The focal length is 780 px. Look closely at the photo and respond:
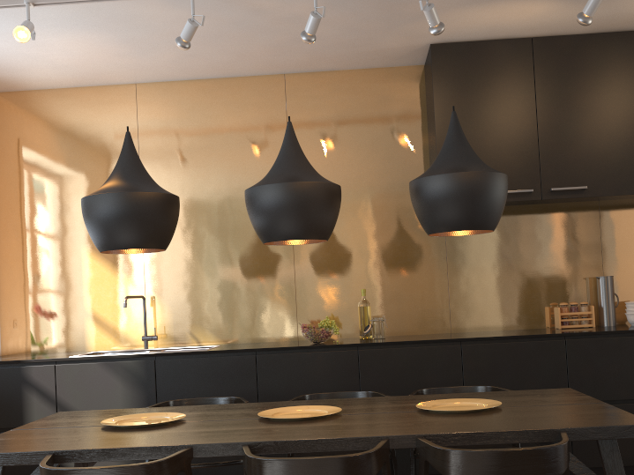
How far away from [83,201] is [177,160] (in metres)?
2.40

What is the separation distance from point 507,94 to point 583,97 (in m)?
0.48

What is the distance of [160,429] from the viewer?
308 cm

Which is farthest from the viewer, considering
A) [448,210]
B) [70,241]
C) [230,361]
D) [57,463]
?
[70,241]

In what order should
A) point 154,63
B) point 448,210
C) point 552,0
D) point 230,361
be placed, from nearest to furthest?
point 448,210 < point 552,0 < point 230,361 < point 154,63

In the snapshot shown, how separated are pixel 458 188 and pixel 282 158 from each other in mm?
744

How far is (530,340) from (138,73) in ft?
10.4

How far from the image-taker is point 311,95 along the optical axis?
5598 millimetres

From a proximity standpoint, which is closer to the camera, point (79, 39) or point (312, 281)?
point (79, 39)

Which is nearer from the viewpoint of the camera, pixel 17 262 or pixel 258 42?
pixel 258 42

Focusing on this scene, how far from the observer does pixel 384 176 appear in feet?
18.1

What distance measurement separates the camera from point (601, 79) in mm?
5021

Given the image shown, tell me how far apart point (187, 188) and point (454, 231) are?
2.87 m

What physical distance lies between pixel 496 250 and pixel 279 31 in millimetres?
2103

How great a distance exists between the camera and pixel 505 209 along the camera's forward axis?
17.9 ft

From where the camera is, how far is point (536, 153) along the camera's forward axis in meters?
5.01

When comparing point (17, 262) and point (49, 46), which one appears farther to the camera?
point (17, 262)

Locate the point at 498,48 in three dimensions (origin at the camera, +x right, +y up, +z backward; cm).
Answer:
(117, 122, -507)

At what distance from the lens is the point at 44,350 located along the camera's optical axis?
555 centimetres

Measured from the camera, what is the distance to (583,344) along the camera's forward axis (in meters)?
4.67

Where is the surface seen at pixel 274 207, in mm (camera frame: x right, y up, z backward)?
(-170, 119, -3145)

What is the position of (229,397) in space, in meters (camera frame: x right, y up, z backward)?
(-0.47, -0.86, -4.15)

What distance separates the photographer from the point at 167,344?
5513mm
